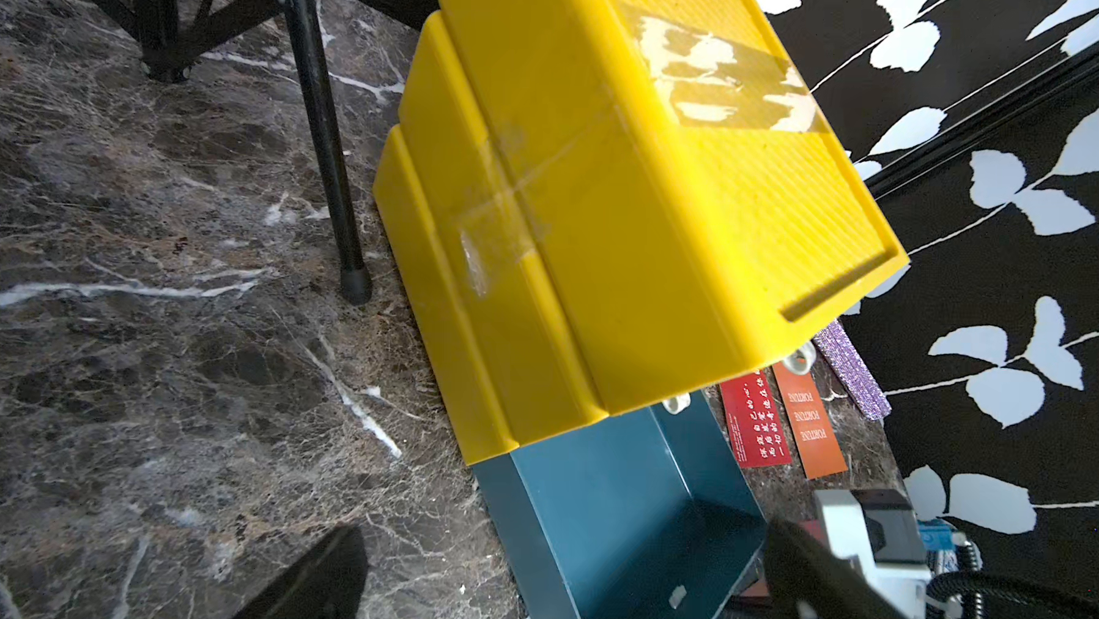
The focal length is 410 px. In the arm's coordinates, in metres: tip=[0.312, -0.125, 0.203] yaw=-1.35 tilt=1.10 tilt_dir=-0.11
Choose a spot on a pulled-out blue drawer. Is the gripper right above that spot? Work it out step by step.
Pulled-out blue drawer: pixel (624, 510)
Going straight down, the gripper lands at: (377, 557)
Offset right in the picture ≈ 0.179 m
Offset up in the picture ≈ 0.032 m
Picture right, in the arm's axes = (cos(yaw), sin(yaw)) = (cos(-1.35), sin(-1.35)) = (0.219, -0.976)
Picture up, in the arm's axes = (-sin(yaw), cos(yaw)) = (0.976, 0.219)
Move = offset right * picture right + offset up * picture up = 0.179 * (0.219, -0.976) + 0.032 * (0.976, 0.219) = (0.070, -0.168) m
Goal = tip + move = (0.312, -0.125) + (0.070, -0.168) = (0.382, -0.293) m
Length of the move = sqrt(0.070^2 + (-0.168)^2) = 0.182 m
Lined up (within 0.02 m)? 0.182 >= 0.02, so no
